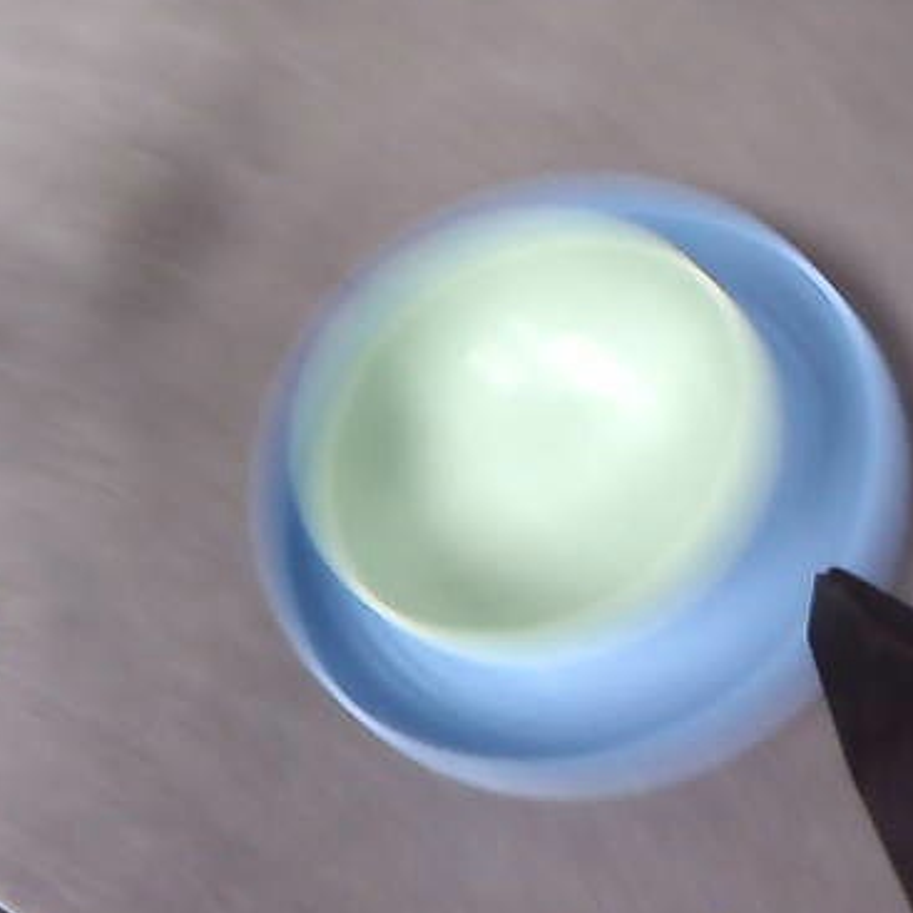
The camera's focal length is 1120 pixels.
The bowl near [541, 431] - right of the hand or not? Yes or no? Yes.
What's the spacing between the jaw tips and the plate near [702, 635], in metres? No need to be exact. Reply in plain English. From the end effector fingertips to the plate near [702, 635] it is 0.24 m.
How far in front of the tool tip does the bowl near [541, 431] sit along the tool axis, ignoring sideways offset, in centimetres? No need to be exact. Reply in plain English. Depth-wise, along the approach, the bowl near [541, 431] lies in front of the fingers by 24 cm.
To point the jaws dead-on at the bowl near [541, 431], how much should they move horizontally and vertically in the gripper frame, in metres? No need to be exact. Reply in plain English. In the gripper frame, pointing the fingers straight at the bowl near [541, 431] calls for a shift of 0.05 m right and 0.10 m down.
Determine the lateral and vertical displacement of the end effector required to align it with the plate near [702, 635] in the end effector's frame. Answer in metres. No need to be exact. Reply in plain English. In the tool frame, pointing the fingers straight at the plate near [702, 635] calls for a shift of 0.09 m right and 0.13 m down.
